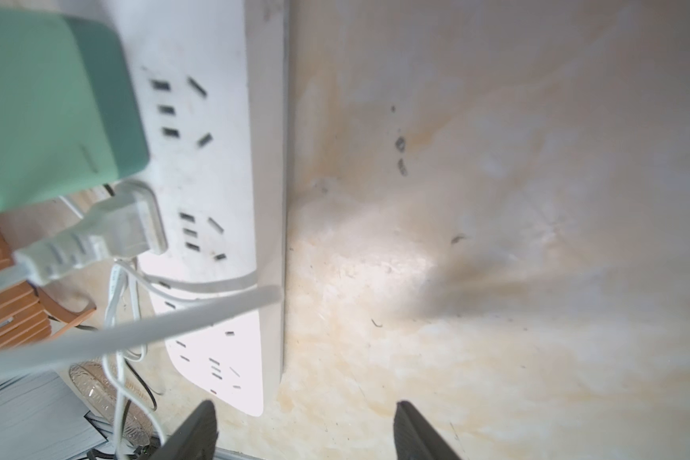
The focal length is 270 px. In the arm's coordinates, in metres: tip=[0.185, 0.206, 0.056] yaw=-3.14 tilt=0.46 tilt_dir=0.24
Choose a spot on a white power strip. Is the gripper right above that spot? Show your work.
White power strip: at (206, 52)
Where the gripper would land: (348, 314)
Gap right in the picture ~ -0.037 m
Gap up in the picture ~ 0.097 m
Picture right, in the arm's axes = (cos(yaw), sin(yaw)) = (cos(-3.14), sin(-3.14)) = (-1.000, -0.002)
Picture up, in the arm's axes = (-sin(yaw), cos(yaw)) = (0.002, -1.000)
Move = gap right * picture right + gap up * picture up = -0.037 * (-1.000, -0.002) + 0.097 * (0.002, -1.000) = (0.037, -0.097) m
Target = tip + move = (0.185, 0.206) + (0.037, -0.097) = (0.222, 0.109) m
Distance to move = sqrt(0.037**2 + (-0.097)**2) = 0.104 m
Lined up (within 0.02 m)? 0.104 >= 0.02, so no
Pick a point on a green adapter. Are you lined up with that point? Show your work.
Green adapter: at (37, 133)
Where the gripper would land: (348, 314)
Gap right in the picture ~ -0.068 m
Gap up in the picture ~ 0.081 m
Picture right, in the arm's axes = (cos(yaw), sin(yaw)) = (cos(-3.14), sin(-3.14)) = (-1.000, -0.002)
Picture up, in the arm's axes = (-sin(yaw), cos(yaw)) = (0.002, -1.000)
Move = gap right * picture right + gap up * picture up = -0.068 * (-1.000, -0.002) + 0.081 * (0.002, -1.000) = (0.068, -0.081) m
Target = tip + move = (0.185, 0.206) + (0.068, -0.081) = (0.253, 0.125) m
Distance to move = sqrt(0.068**2 + (-0.081)**2) = 0.106 m
Lined up (within 0.02 m)? 0.106 >= 0.02, so no
